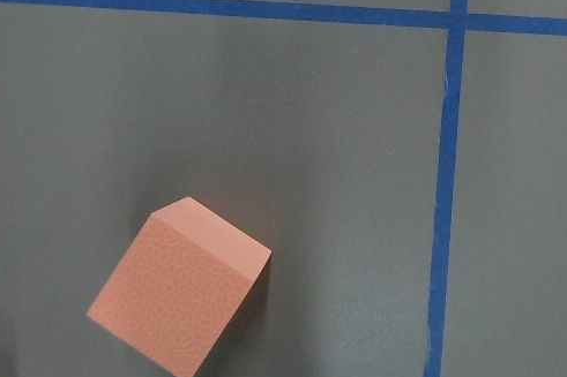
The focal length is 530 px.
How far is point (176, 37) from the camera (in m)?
0.323
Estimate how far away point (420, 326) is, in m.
0.319
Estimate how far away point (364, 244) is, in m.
0.320
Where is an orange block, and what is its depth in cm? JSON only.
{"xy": [178, 301], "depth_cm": 25.1}
